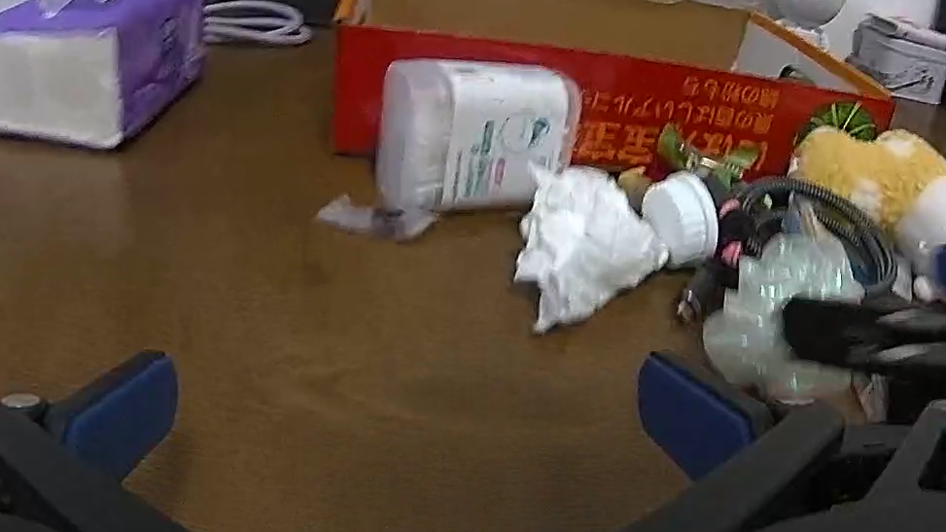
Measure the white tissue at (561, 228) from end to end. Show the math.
True span ~ 5.2 cm
Edge pixels: (537, 190), (608, 299)
Span in the image = sqrt((608 - 537)**2 + (299 - 190)**2) = 130 px
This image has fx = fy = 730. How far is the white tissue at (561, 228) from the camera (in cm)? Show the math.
Depth = focal length * true span / span in the image = 730 * 5.2 / 130 = 29.2 cm
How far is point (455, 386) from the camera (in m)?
0.23
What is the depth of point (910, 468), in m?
0.07
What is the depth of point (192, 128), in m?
0.40
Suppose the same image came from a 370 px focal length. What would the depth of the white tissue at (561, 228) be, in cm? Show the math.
Depth = focal length * true span / span in the image = 370 * 5.2 / 130 = 14.8 cm
